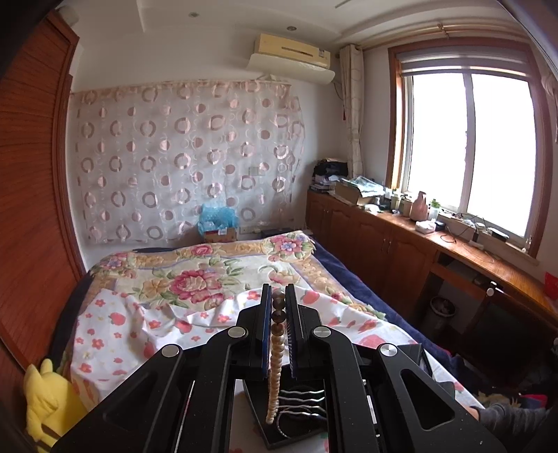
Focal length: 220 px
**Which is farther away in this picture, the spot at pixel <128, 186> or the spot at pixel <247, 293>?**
The spot at pixel <128, 186>.

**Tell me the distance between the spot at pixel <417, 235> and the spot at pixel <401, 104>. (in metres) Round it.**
1.3 meters.

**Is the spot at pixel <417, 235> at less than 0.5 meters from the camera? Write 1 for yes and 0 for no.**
0

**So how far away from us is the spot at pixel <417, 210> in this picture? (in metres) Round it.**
1.4 meters.

